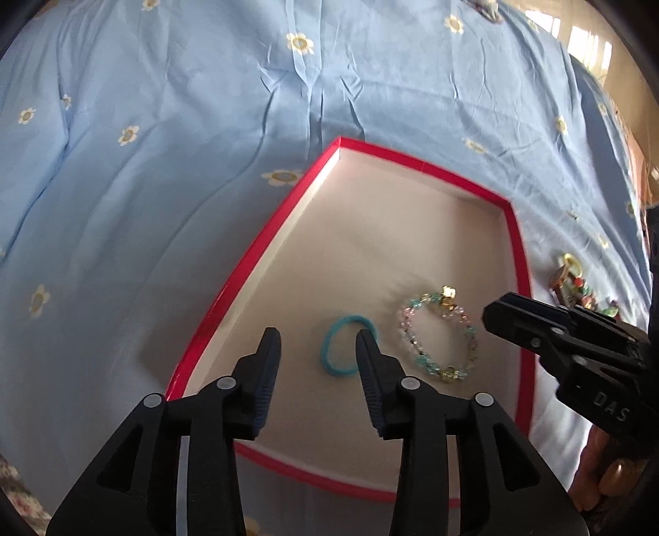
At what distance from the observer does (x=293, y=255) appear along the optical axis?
0.620 ft

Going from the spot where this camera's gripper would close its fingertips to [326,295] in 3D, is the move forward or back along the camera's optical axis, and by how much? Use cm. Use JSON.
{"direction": "forward", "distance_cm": 4.1}

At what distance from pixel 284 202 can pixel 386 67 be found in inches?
13.87

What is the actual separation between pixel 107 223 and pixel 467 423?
0.338 metres

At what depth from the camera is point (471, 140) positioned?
0.320 metres

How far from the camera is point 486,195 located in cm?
22.9

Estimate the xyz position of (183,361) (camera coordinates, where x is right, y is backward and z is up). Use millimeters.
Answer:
(-70, -113, -47)

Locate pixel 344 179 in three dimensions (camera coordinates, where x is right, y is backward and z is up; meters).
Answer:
(0.027, -0.247, 0.094)

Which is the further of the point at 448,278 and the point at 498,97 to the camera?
the point at 498,97

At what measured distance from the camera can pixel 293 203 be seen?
0.637 ft

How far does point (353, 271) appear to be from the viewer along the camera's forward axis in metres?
0.184

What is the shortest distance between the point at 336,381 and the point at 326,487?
0.065 meters

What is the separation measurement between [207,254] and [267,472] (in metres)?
0.150

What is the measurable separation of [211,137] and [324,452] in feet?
1.261

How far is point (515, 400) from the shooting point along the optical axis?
0.121 m

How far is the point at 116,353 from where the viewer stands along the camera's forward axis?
0.404 ft

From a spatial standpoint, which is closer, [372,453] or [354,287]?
[372,453]

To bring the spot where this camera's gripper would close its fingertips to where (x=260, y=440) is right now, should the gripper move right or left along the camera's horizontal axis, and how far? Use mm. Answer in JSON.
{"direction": "left", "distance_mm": 32}

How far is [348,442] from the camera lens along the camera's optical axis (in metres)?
0.119

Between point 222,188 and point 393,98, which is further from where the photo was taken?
point 393,98

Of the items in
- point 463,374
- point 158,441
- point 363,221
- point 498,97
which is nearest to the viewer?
point 158,441

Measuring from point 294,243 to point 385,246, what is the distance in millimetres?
73

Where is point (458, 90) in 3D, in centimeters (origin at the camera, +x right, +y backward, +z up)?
(25.6, -32.3, 33.1)

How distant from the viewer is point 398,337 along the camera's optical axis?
0.515 ft

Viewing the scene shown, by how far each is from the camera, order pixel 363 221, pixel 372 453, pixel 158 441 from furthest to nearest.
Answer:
pixel 363 221 → pixel 372 453 → pixel 158 441

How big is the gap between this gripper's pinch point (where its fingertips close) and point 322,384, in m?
0.032

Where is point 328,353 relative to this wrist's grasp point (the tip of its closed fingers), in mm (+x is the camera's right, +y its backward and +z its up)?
(7, -18, -15)
